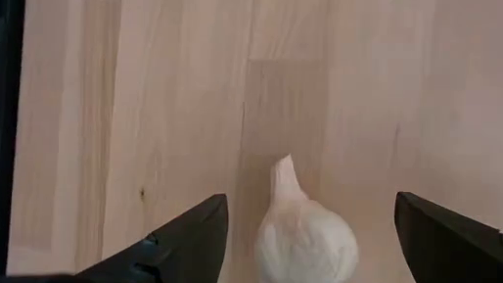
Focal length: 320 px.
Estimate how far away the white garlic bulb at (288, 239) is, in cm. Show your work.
Physical size ≈ 3.8 cm
Edge pixels: (257, 266), (326, 209)
Size in the image = sqrt((326 - 257)^2 + (266 - 209)^2) = 89 px
Distance from the camera = focal length * physical size / size in the image = 320 * 3.8 / 89 = 13.7 cm
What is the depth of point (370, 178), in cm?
15.9
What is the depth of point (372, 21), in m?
0.158
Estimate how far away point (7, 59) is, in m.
0.238
